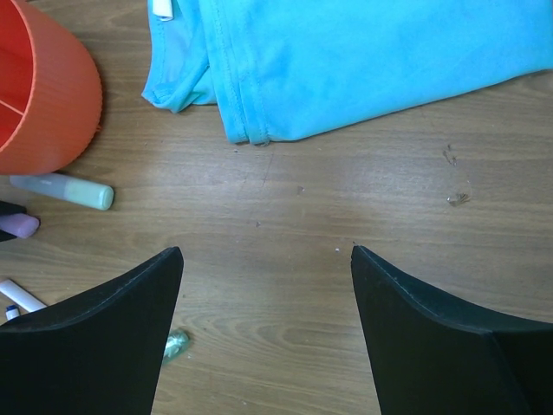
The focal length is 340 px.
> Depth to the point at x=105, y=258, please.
The depth is 13 inches.
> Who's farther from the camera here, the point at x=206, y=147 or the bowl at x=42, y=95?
The point at x=206, y=147 is farther.
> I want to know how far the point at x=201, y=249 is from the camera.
Somewhere near 12 inches.
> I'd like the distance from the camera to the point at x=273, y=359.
Close to 12 inches.
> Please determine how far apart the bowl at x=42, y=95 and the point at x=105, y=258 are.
Close to 6 inches.
